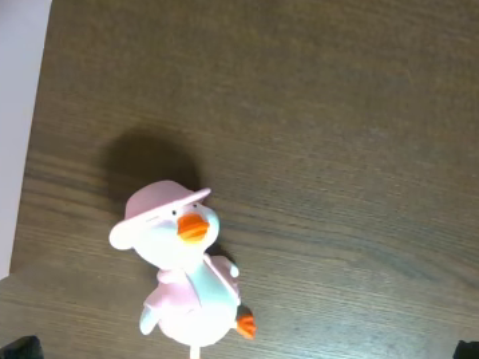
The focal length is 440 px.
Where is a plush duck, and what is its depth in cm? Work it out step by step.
Location: (167, 229)
Edges: (150, 186), (205, 345)
Apparent size = sqrt((205 - 150)^2 + (345 - 186)^2) = 168 px
Real size: about 10.2 cm
Depth = focal length * real size / apparent size = 440 * 10.2 / 168 = 26.7 cm
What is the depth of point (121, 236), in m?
0.252
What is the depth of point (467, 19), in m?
0.296
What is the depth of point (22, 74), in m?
0.255
